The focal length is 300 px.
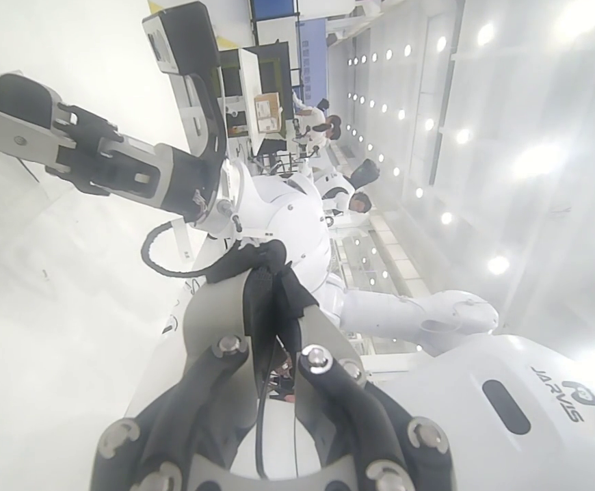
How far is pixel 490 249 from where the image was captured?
15.122ft

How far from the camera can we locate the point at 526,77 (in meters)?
4.168

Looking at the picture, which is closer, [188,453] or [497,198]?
[188,453]

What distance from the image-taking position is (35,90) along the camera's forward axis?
0.707 ft

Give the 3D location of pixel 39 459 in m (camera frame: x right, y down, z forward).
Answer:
(-0.232, 0.193, 0.239)

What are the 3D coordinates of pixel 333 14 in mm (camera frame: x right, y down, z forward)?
(572, -3839, 5729)

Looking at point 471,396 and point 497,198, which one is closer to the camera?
point 471,396

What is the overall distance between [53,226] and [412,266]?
5821 millimetres

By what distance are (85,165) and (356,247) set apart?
6.045m

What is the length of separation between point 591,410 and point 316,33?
21.809 feet

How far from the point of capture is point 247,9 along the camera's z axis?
16.739 feet

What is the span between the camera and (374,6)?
20.269ft

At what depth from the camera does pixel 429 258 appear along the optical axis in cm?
545.9

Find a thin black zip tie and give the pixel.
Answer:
[262, 401]

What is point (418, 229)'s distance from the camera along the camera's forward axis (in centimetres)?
578.5

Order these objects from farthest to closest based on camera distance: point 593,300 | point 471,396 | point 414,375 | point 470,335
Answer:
point 593,300 > point 470,335 > point 414,375 > point 471,396

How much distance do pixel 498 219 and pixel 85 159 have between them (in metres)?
5.226

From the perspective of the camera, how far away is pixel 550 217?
3922 mm
